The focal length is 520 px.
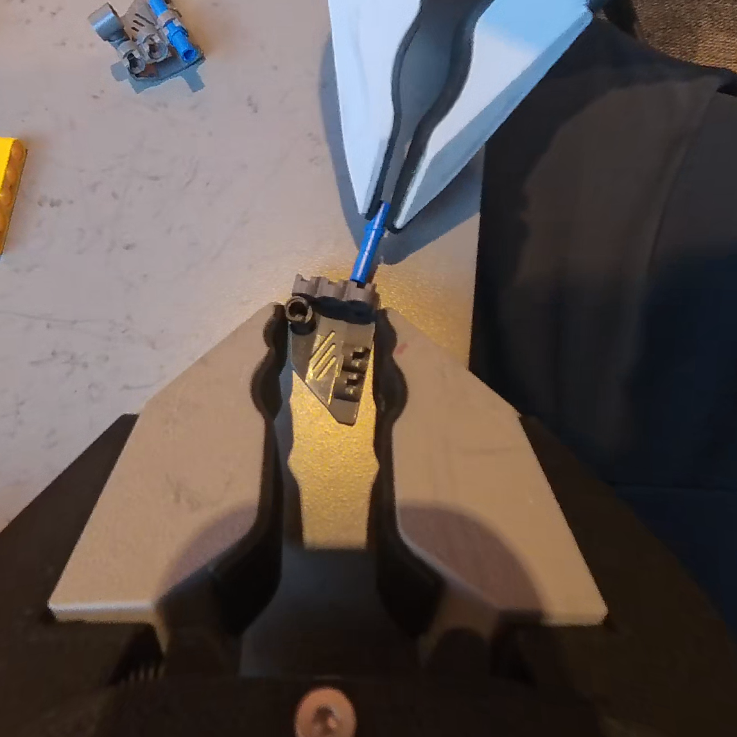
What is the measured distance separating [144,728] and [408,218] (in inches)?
4.96

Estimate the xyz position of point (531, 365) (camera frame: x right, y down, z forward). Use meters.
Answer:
(0.076, -0.002, 0.253)

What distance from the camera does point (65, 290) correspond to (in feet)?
0.496

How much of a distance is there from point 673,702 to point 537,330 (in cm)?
20.8

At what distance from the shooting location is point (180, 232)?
0.158 metres

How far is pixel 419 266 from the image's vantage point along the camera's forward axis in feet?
0.529

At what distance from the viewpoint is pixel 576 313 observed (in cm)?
25.1

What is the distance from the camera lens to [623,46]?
0.958 ft

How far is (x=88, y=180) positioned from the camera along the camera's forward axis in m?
0.160

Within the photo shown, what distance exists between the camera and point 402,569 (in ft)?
0.236

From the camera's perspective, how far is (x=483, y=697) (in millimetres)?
53

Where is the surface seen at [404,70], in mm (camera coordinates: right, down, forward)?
(12, -102, 176)

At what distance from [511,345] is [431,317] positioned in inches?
4.28

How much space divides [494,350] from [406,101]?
0.412 ft

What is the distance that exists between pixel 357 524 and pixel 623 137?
0.240 m

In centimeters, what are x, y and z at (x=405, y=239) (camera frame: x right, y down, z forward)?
(1.1, -4.1, 16.3)

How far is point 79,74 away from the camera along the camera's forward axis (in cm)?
16.7
